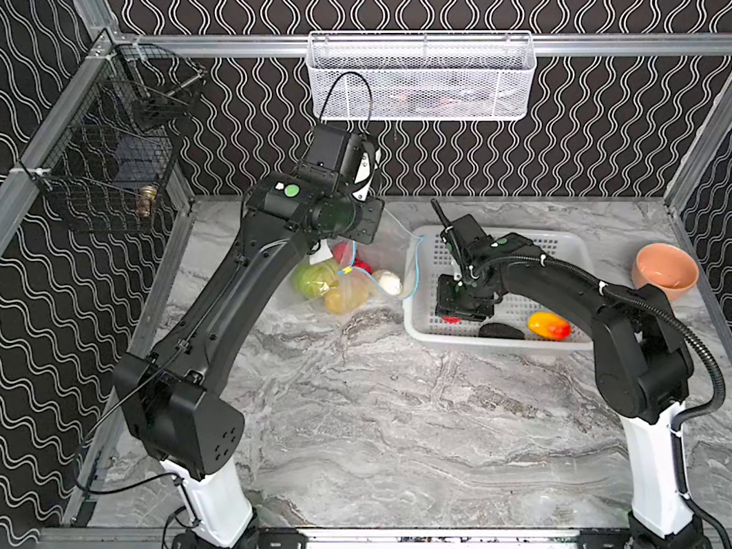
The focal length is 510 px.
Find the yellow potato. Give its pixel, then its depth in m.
(350, 286), 0.786 m
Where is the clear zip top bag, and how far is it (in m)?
(364, 271), 0.816 m
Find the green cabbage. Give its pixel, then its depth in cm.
(309, 281), 99.6 cm
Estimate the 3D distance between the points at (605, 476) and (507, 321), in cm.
31.3
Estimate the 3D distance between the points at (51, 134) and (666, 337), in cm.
88.1
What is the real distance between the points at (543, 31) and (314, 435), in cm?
84.1
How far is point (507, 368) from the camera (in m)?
0.962
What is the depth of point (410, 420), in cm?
89.9
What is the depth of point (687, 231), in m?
1.232
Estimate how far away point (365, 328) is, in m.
1.013
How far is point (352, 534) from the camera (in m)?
0.794
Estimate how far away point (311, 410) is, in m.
0.912
